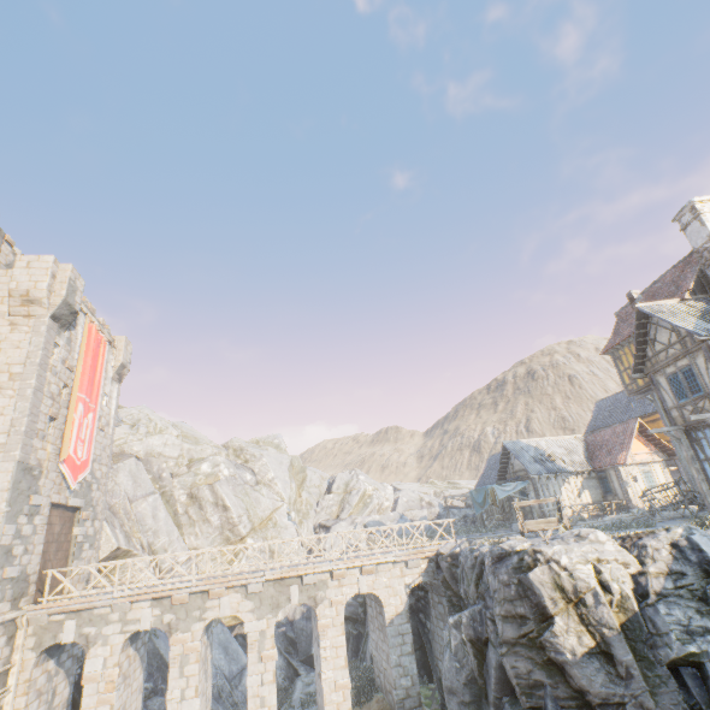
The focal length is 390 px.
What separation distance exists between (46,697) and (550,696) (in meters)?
18.9

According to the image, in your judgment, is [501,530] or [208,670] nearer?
[208,670]

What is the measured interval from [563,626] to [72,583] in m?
21.5

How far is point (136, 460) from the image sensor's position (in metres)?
29.3

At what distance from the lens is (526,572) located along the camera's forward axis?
471 inches

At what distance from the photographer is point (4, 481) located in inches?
571

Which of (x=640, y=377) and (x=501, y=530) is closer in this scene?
(x=640, y=377)

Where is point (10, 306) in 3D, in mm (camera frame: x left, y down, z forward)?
(15409, -2125, 17200)

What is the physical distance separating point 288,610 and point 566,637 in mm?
24761

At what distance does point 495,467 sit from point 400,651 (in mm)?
22601

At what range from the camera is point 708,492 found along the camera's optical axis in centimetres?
1693

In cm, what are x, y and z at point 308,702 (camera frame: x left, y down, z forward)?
(251, 1882, 2040)

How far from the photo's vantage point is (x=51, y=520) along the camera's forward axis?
17306mm

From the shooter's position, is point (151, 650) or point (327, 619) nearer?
point (327, 619)

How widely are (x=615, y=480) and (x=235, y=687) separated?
93.4ft

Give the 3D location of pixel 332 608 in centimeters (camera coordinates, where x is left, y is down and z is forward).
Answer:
(100, 1131, 1688)

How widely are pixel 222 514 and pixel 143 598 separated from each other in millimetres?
16907

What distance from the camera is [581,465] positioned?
29.6 m

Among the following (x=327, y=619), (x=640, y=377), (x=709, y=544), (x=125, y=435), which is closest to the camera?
(x=709, y=544)

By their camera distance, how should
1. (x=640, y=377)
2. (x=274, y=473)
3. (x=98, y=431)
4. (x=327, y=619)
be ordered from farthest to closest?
1. (x=274, y=473)
2. (x=98, y=431)
3. (x=640, y=377)
4. (x=327, y=619)

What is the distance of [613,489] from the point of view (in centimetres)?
2789

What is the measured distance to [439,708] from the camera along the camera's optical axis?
15695 millimetres

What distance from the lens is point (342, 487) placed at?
1620 inches
